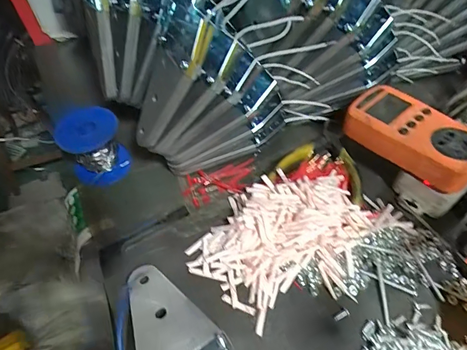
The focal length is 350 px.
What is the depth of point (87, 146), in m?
0.356
